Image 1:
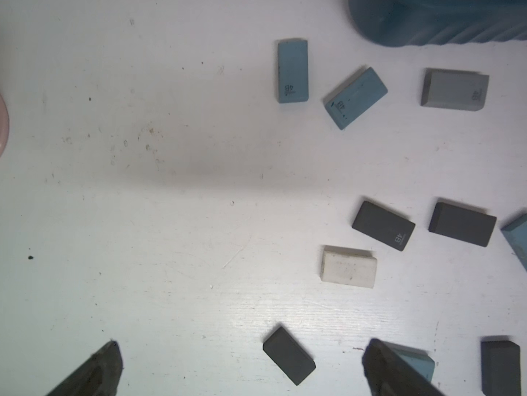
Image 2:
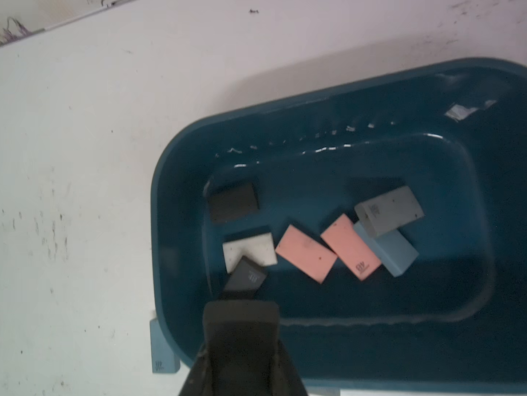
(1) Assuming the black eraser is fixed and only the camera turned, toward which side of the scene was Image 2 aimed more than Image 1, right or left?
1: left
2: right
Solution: 2
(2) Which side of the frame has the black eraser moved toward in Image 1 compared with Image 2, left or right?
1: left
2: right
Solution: 2
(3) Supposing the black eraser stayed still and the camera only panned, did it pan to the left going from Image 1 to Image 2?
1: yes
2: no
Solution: 2
